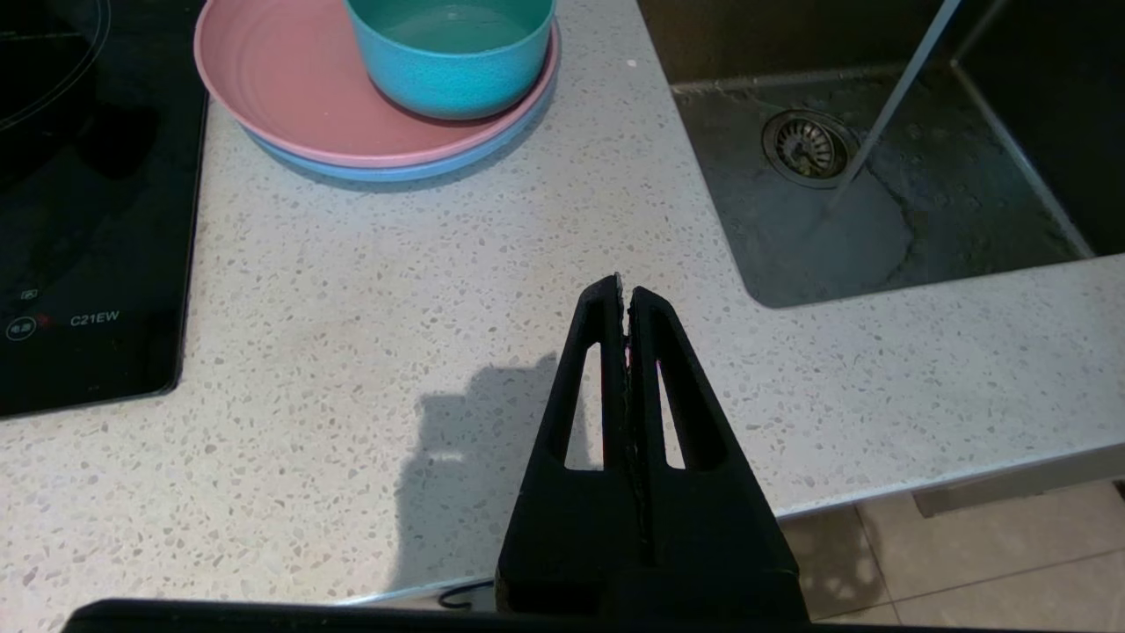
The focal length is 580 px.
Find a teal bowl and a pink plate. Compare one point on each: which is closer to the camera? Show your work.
Teal bowl: pixel (454, 60), depth ≈ 28.6 cm
Pink plate: pixel (279, 64), depth ≈ 34.0 cm
Comparison: 28.6 < 34.0
Closer to the camera: teal bowl
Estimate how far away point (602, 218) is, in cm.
33.2
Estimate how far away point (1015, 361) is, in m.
0.319
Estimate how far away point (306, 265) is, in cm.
30.6
